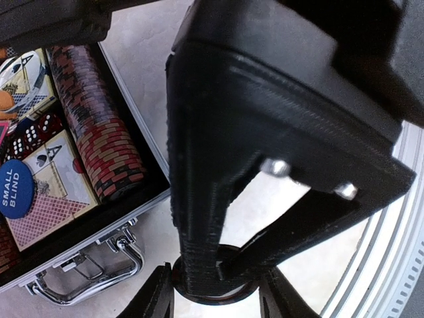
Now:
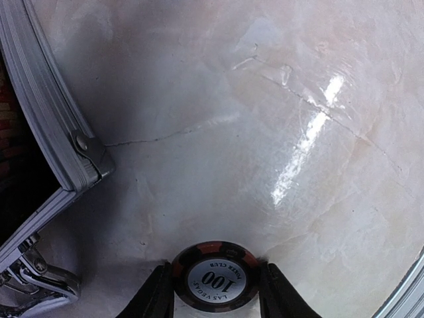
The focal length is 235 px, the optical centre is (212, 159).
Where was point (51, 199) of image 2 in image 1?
[164, 192]
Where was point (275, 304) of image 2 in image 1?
on the gripper
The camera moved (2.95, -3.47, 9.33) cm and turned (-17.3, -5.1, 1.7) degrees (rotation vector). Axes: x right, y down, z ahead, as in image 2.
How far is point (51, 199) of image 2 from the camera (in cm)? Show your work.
Match in image 1: (164, 192)
Lens distortion: too large to triangulate
Depth by eye ≈ 5.7 cm
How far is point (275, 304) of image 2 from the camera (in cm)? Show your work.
Match in image 1: it moves with the camera, so can't triangulate
Depth by eye ≈ 6.6 cm
